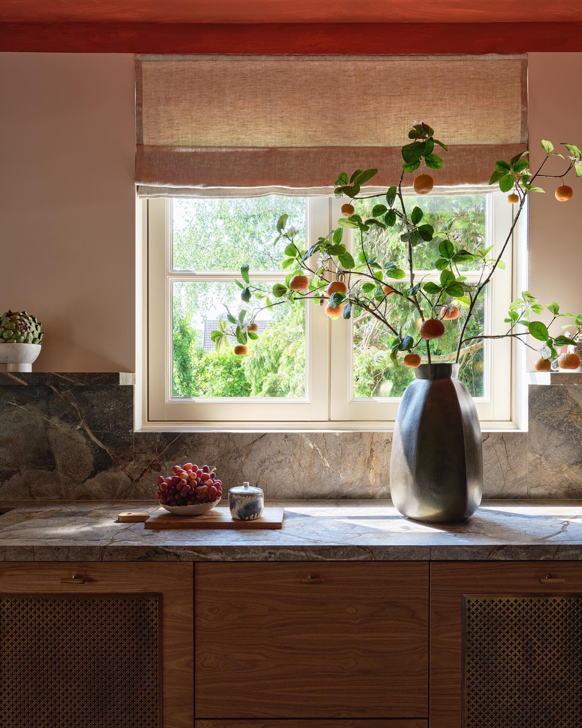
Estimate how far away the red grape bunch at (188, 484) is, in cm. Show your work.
Edge pixels: (155, 494), (222, 488)
Real size ~ 21.3 cm
Apparent size = sqrt((222 - 155)**2 + (494 - 488)**2) = 67 px
Focal length ~ 560 px
Distance = focal length * real size / apparent size = 560 * 21.3 / 67 = 178.0 cm
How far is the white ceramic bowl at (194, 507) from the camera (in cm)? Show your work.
Edge pixels: (162, 506), (219, 501)
Real size ~ 18.1 cm
Apparent size = sqrt((219 - 162)**2 + (506 - 501)**2) = 57 px
Distance = focal length * real size / apparent size = 560 * 18.1 / 57 = 177.8 cm
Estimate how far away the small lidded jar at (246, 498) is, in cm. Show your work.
Edge pixels: (246, 481), (246, 520)
Real size ~ 11.9 cm
Apparent size = 520 - 481 = 39 px
Distance = focal length * real size / apparent size = 560 * 11.9 / 39 = 170.9 cm
